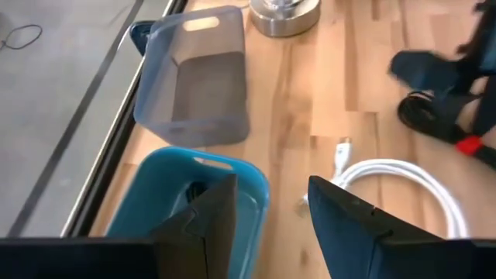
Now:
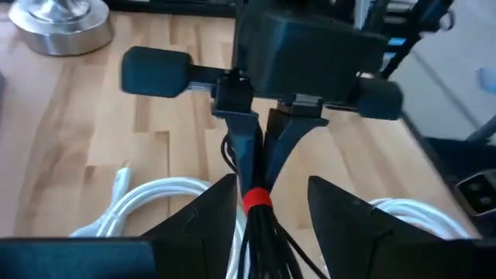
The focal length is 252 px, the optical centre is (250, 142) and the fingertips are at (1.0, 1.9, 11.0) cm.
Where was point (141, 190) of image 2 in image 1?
[362, 165]
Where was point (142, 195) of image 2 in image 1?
[364, 169]
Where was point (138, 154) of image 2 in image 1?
[351, 131]
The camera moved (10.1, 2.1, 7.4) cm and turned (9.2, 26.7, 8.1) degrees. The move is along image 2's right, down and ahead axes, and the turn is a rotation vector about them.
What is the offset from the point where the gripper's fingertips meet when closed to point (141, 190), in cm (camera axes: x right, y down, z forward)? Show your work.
Same point in image 1: (362, 165)
Lens distortion: small
Without the rotation = (362, 165) rotated by (-9.2, -26.7, -8.1) degrees = (244, 196)
Disparity in x = 244 - 141 = 103 px
Pixels from centre = 244 - 250 = -6 px
Depth = (focal length · move right - pixels from centre · move ahead) / disparity = (252 · 10.1 - (-6) · 7.4) / 103 = (2545.2 - (-44.4)) / 103 = 2589.6 / 103 = 25.1 cm
Right of the camera = (x - centre x) · depth / focal length = (141 - 250) · 25.1 / 252 = -10.9 cm
Down from the camera = (y - centre y) · depth / focal length = (190 - 142) · 25.1 / 252 = 4.8 cm
From the fingertips = (right, down, depth) - fingertips = (-10.9, 4.8, 25.1) - (1.0, 1.9, 11.0) = (-11.9, 2.9, 14.1) cm
Would closing now pinch that exact spot? no
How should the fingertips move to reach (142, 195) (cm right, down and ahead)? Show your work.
Same point in image 1: (364, 169)
Lens distortion: small
Without the rotation = (364, 169) rotated by (-9.2, -26.7, -8.1) degrees = (246, 200)
Disparity in x = 246 - 142 = 104 px
Pixels from centre = 246 - 250 = -4 px
Depth = (focal length · move right - pixels from centre · move ahead) / disparity = (252 · 10.1 - (-4) · 7.4) / 104 = (2545.2 - (-29.6)) / 104 = 2574.8 / 104 = 24.8 cm
Right of the camera = (x - centre x) · depth / focal length = (142 - 250) · 24.8 / 252 = -10.6 cm
Down from the camera = (y - centre y) · depth / focal length = (195 - 142) · 24.8 / 252 = 5.2 cm
From the fingertips = (right, down, depth) - fingertips = (-10.6, 5.2, 24.8) - (1.0, 1.9, 11.0) = (-11.6, 3.3, 13.8) cm
Would closing now pinch that exact spot? no
